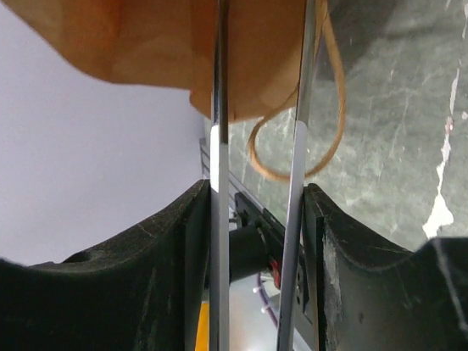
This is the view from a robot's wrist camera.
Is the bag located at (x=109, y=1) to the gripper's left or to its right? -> left
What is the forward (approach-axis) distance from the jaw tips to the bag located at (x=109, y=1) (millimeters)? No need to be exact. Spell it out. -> one hundred fifty-seven millimetres
